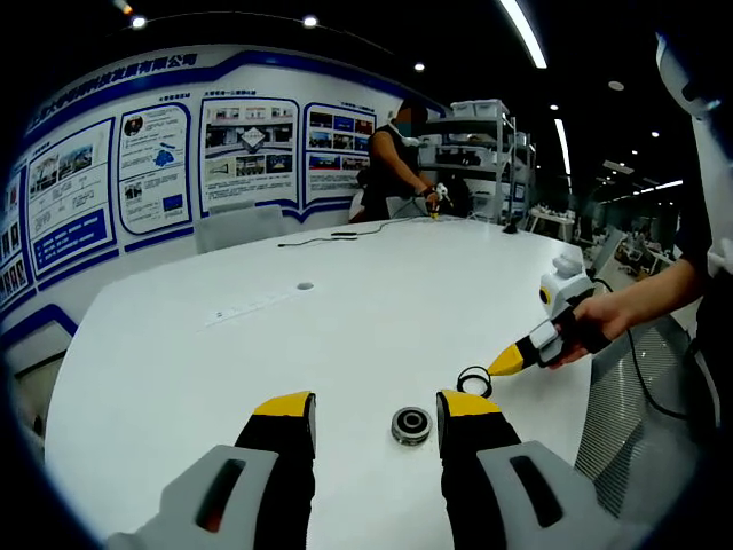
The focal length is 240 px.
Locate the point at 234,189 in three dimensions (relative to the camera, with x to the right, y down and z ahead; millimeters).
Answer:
(-1197, -787, 1736)

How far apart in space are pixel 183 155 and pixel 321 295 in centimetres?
189.5

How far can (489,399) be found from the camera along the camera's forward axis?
25.7 cm

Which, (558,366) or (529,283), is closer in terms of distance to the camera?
(558,366)

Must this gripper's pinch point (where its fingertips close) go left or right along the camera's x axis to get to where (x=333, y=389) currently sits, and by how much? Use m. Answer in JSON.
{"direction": "left", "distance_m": 0.053}

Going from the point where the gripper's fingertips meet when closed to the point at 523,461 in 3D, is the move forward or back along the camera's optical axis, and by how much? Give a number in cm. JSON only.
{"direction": "back", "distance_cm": 6.8}

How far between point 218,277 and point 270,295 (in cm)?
23.3

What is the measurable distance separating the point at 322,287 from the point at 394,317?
8.17 inches

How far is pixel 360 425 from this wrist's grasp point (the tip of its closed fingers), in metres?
0.154

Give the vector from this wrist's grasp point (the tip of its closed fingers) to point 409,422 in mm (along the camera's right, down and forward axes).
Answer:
(33, 86, 101)

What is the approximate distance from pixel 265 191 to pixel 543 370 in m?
2.283

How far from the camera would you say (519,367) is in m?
0.241

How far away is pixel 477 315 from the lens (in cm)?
45.0

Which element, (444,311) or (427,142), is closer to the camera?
(444,311)

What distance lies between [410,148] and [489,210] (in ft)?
3.980

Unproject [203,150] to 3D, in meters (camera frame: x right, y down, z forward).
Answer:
(-1.383, -1.061, 1.401)

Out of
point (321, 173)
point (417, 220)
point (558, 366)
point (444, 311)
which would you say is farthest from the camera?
point (321, 173)

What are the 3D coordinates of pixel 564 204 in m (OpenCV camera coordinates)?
(5.134, -2.062, 4.805)

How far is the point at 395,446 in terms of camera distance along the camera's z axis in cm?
20.6

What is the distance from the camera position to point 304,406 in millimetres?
90

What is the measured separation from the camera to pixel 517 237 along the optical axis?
4.010 ft

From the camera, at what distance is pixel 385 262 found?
0.731 m

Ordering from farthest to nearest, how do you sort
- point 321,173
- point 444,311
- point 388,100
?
1. point 388,100
2. point 321,173
3. point 444,311

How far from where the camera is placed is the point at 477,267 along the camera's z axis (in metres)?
0.716

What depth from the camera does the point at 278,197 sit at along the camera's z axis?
206.6 cm

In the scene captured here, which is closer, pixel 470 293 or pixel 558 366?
pixel 558 366

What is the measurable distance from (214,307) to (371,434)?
426 millimetres
